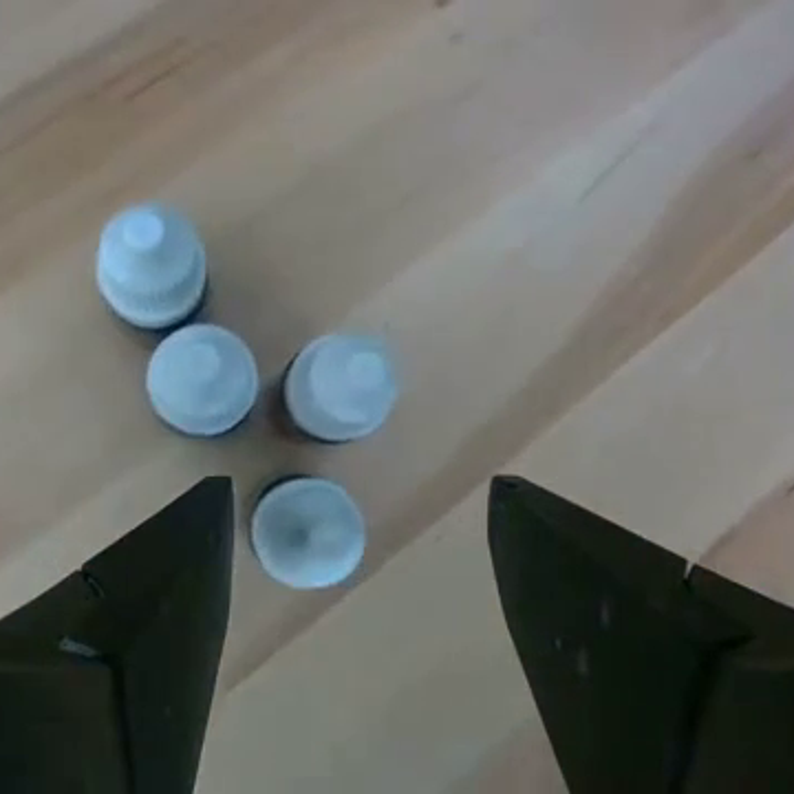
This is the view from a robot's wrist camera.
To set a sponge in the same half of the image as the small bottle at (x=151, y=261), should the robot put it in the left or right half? left
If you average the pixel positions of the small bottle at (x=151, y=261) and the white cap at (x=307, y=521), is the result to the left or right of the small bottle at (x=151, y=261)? right
